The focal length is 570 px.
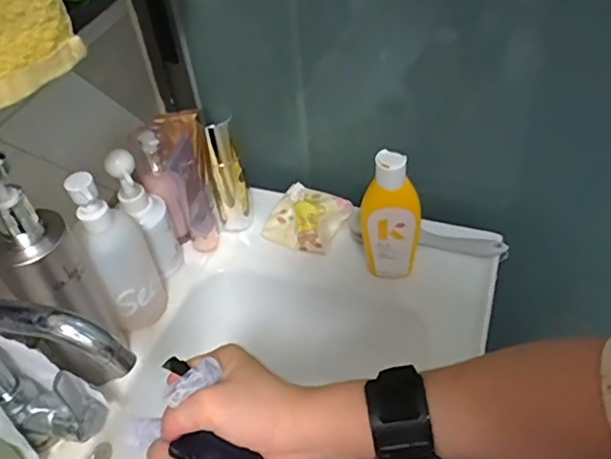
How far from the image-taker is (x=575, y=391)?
31.4cm

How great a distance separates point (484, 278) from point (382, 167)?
8.78 inches

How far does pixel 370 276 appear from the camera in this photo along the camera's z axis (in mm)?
709

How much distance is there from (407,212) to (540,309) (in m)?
0.41

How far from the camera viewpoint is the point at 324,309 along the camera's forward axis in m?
0.73

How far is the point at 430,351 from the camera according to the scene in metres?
0.68

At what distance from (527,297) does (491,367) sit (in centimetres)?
58.6

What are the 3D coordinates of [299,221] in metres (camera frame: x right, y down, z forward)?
(-0.008, -0.010, 0.748)

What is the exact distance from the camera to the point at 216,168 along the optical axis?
73.5 cm

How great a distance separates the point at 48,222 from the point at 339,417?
1.085 ft

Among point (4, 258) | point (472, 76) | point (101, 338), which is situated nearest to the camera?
point (101, 338)

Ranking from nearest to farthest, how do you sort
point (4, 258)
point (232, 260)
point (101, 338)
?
point (101, 338) < point (4, 258) < point (232, 260)

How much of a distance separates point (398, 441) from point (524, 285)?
23.85 inches

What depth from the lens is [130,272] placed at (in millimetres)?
620

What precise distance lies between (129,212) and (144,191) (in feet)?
0.10

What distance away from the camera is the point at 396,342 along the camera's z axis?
0.70 meters

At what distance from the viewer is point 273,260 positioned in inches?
29.48

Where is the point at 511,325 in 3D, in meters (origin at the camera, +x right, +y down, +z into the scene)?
(0.326, 0.153, 0.902)

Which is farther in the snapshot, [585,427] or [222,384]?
[222,384]

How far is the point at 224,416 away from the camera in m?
0.34

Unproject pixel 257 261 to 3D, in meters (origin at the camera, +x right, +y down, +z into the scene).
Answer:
(-0.063, 0.042, 0.748)

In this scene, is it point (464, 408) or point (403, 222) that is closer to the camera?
point (464, 408)

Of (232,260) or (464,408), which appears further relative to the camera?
(232,260)
